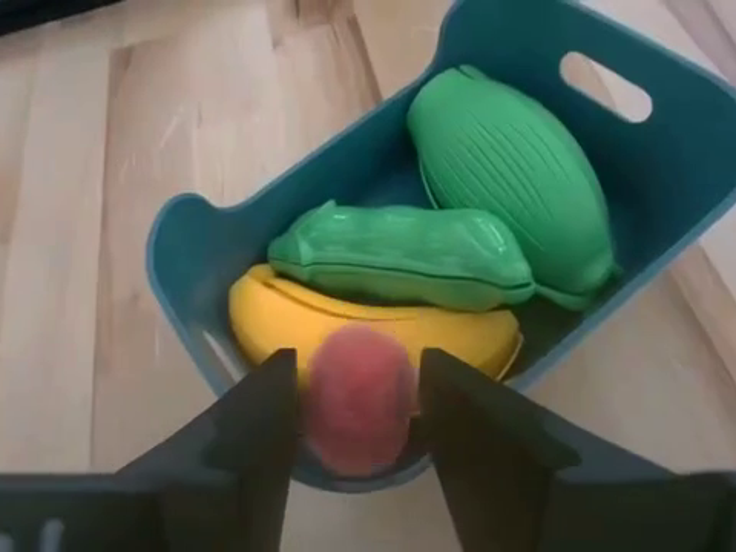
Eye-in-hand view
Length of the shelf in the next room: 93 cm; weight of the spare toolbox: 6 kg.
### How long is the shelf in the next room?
The shelf in the next room is 93 cm long.

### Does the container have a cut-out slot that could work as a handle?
Yes, it does.

### I want to know how far the teal tub at x=690, y=184 is from point x=289, y=397. Tell me briefly.
Roughly 13.7 cm.

### In this picture, how far from the camera is point x=236, y=315? Tell me briefly.
About 15.3 cm from the camera.

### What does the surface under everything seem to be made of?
Light-coloured wood

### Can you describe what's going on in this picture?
A teal container holding toy produce, including a yellow banana and two green pieces, sits on a wooden surface. A dark gripper reaches in from the bottom of the view, with a blurry reddish object between its fingers.

